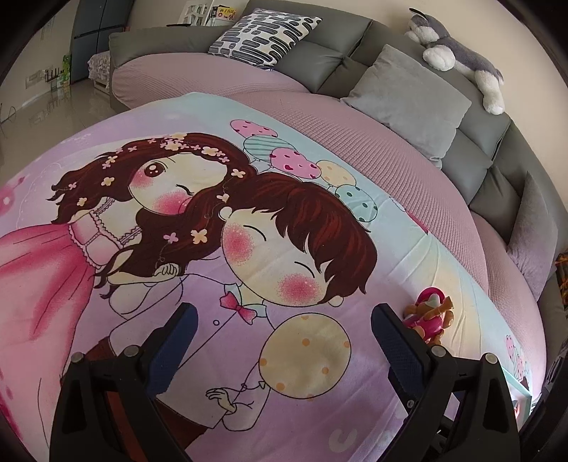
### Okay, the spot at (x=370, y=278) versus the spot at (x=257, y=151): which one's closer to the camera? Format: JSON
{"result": "spot at (x=370, y=278)"}

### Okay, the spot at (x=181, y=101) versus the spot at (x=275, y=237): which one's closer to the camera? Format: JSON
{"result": "spot at (x=275, y=237)"}

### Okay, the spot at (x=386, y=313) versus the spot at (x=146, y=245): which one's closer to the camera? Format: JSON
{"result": "spot at (x=386, y=313)"}

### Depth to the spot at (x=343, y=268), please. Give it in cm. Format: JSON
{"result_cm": 17.9}

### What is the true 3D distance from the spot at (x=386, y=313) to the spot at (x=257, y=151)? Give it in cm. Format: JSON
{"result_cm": 21.3}

